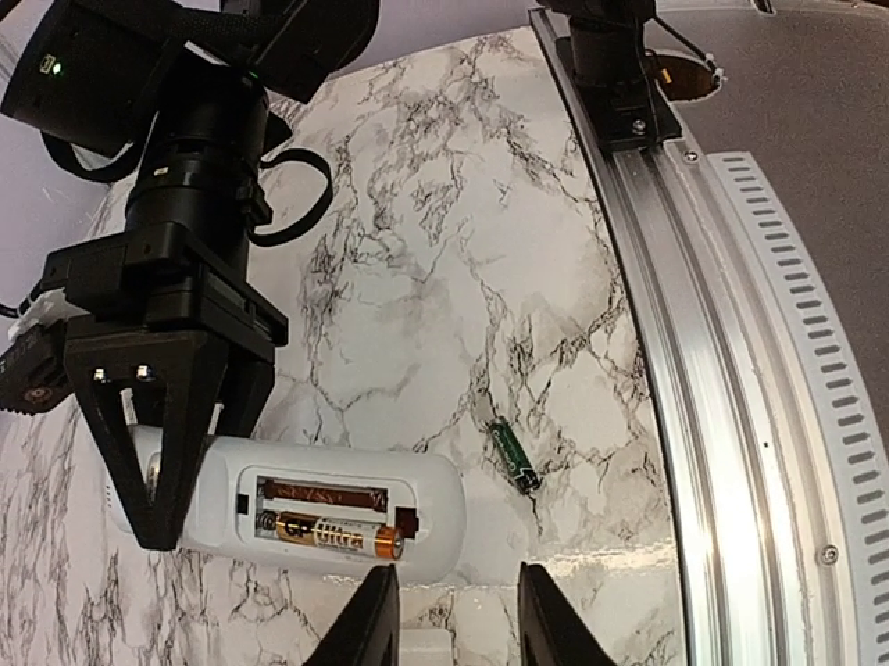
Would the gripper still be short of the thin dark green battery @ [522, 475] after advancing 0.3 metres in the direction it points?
nope
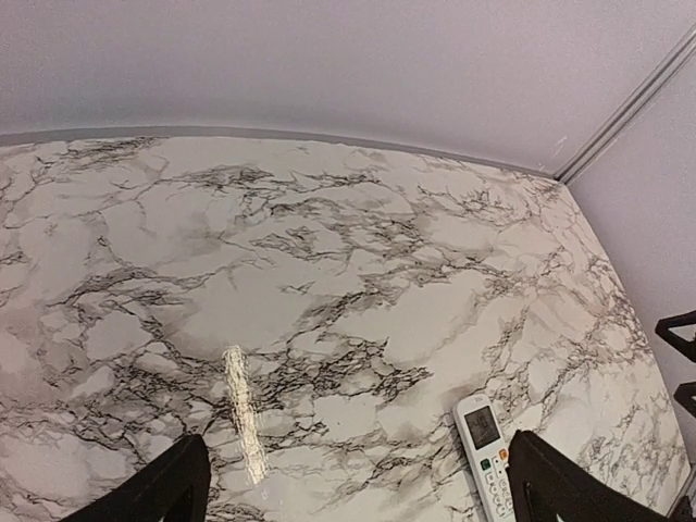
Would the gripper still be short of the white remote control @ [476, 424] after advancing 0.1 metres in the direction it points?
yep
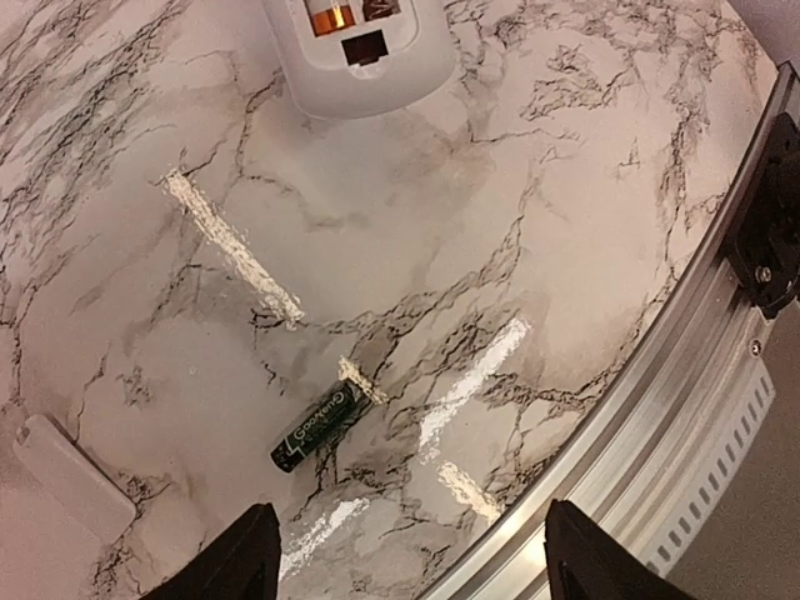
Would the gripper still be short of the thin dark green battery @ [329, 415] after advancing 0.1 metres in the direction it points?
nope
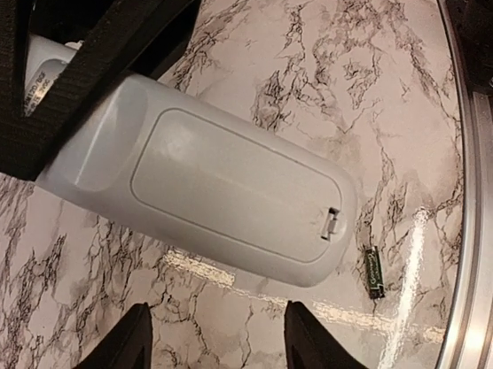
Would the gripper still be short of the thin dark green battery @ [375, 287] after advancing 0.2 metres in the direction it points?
nope
